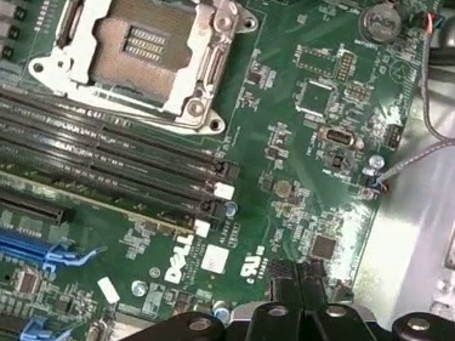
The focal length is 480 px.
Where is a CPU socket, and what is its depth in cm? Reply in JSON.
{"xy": [143, 35], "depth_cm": 24.6}
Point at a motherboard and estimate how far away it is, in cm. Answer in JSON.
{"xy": [132, 120], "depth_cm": 24.7}
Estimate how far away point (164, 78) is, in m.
0.246
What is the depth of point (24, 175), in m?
0.239
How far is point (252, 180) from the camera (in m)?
0.254
